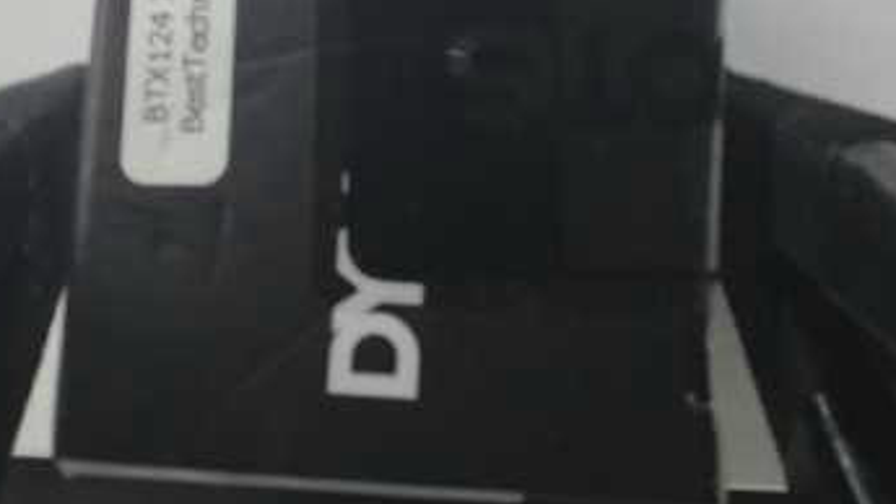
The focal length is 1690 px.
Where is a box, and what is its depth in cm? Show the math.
Location: (396, 250)
Opposite edges: (90, 90), (717, 125)
Size in pixels = √((717 - 90)² + (125 - 90)²) = 628 px
Actual size ≈ 4.9 cm
Depth = focal length · actual size / size in pixels = 1690 · 4.9 / 628 = 13.2 cm
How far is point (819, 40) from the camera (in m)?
0.18
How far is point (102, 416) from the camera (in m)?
0.12
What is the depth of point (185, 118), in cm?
12.4
